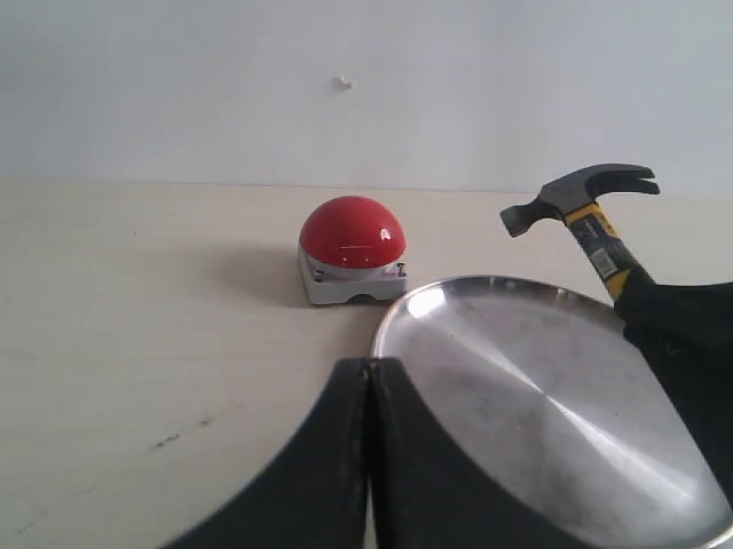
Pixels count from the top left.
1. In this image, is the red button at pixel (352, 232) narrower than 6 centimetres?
no
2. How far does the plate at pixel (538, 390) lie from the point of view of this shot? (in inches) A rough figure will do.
16 inches
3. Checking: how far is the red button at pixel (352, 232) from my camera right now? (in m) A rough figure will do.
0.46 metres
